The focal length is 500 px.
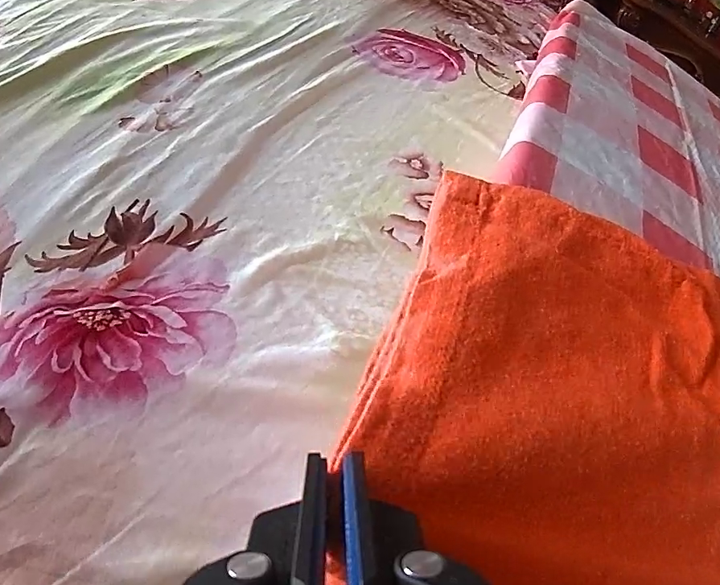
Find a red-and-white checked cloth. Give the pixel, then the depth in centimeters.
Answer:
(685, 138), 32.1 centimeters

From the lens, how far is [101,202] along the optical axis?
12.23 inches

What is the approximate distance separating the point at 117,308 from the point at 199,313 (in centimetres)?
5.1

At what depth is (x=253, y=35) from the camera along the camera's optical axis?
1.545ft

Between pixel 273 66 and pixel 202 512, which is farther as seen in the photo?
pixel 273 66

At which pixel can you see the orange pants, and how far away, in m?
(620, 397), 0.157 m

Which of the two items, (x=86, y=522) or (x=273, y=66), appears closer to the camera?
(x=86, y=522)

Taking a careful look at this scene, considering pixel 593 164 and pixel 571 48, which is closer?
pixel 593 164

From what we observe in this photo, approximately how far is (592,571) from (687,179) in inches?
10.88

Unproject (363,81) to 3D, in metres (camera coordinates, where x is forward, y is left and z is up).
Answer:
(0.458, -0.005, 0.208)

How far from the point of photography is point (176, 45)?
17.27 inches

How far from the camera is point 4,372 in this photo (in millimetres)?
225

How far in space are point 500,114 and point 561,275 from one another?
36.2cm

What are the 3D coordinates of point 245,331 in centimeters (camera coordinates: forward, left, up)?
(28.3, 6.6, -2.2)

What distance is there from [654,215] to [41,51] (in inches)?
22.40

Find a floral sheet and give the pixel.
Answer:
[115, 156]

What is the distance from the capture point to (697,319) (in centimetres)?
18.9

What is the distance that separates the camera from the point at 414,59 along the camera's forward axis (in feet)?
1.672

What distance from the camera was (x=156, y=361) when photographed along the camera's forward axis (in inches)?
10.08

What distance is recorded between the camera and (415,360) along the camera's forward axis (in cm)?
15.0
